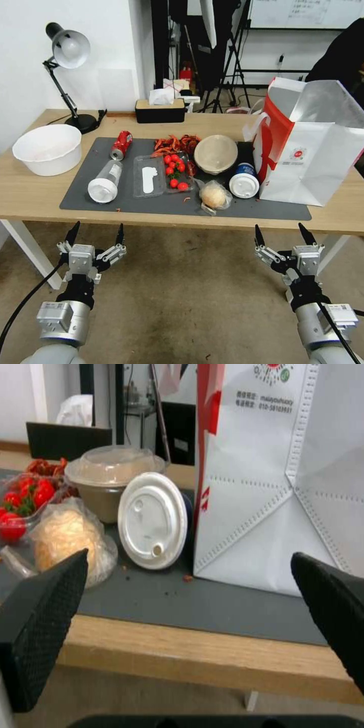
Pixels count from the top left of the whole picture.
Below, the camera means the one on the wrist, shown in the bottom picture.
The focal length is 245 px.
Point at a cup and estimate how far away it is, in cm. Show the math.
Position in the image: (154, 521)
Endpoints: (117, 521), (187, 521)
Span in the image = 187 − 117 = 70 px
True span ≈ 9.2 cm
Distance = focal length × true span ÷ span in the image = 245 × 9.2 ÷ 70 = 32.2 cm
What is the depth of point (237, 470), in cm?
26.5
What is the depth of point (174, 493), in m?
0.29
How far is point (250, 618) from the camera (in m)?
0.26
